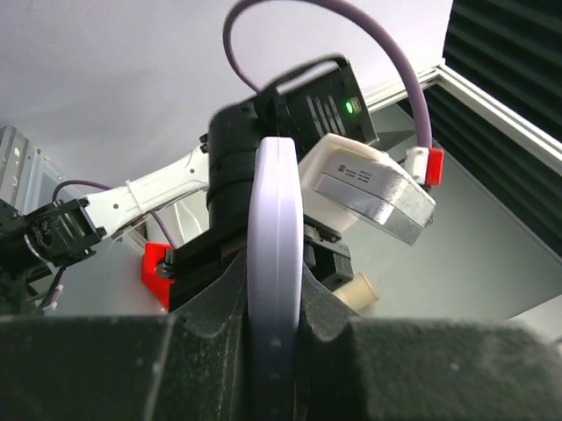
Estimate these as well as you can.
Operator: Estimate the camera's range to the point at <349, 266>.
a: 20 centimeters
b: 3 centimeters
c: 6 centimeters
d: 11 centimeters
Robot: a
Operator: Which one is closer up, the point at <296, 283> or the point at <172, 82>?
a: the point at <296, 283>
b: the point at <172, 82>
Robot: a
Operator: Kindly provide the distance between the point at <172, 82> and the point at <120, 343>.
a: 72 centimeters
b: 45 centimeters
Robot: a
